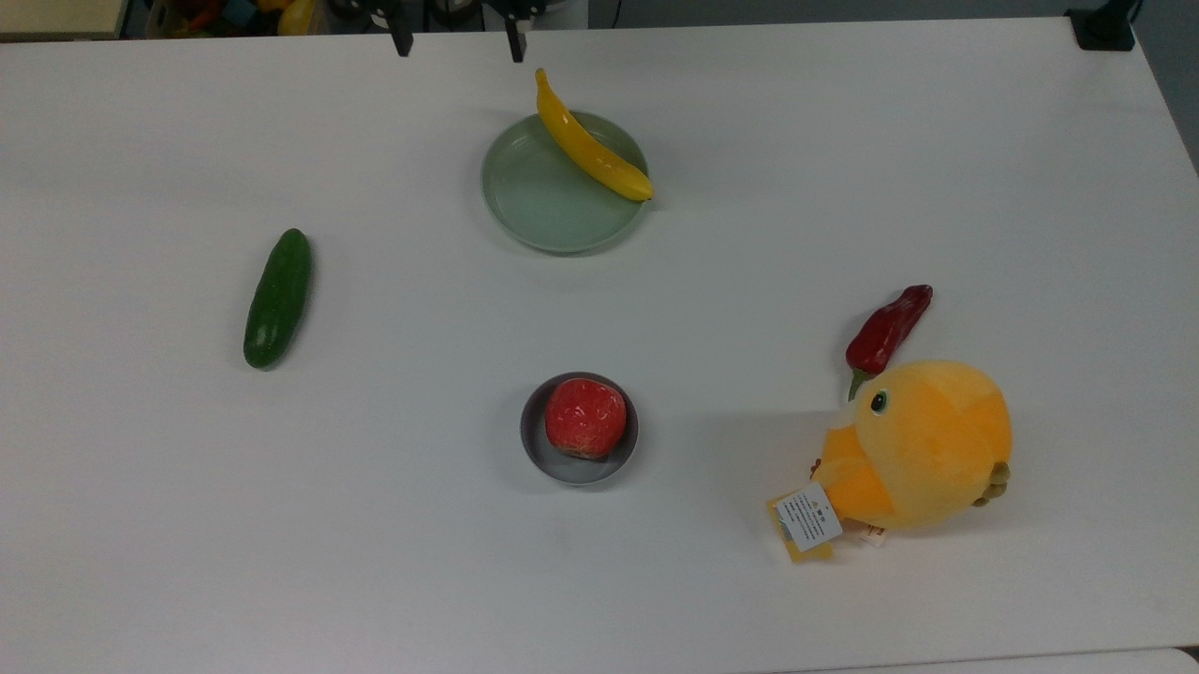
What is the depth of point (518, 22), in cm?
61.5
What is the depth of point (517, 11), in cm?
60.2
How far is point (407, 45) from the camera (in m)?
0.657
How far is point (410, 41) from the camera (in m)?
0.661
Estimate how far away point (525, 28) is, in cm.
62.4
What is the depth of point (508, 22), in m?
0.614
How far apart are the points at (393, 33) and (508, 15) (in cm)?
9.6
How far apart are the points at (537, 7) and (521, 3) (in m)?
0.014
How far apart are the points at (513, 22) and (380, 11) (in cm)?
10.1
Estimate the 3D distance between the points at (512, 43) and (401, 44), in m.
0.090
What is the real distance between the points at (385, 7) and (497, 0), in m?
0.088
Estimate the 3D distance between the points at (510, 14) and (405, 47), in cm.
10.0
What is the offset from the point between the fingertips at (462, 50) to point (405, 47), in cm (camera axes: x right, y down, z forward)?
-4.4, -0.1, -0.4
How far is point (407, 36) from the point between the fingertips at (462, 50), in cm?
4.5
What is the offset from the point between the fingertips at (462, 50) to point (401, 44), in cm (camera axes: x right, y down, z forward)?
-4.6, -0.1, -0.9
